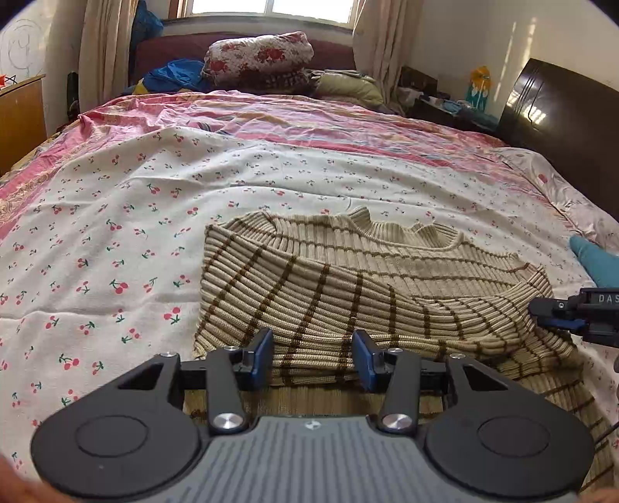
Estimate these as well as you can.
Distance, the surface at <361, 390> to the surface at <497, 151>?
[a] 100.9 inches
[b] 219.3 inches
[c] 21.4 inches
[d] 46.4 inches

[d] 46.4 inches

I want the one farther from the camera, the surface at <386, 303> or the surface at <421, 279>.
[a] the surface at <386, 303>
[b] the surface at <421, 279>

[b] the surface at <421, 279>

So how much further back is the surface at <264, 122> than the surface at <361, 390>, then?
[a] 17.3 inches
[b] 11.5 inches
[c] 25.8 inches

[a] 17.3 inches

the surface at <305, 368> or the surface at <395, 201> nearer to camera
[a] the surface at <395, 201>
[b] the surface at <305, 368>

[b] the surface at <305, 368>

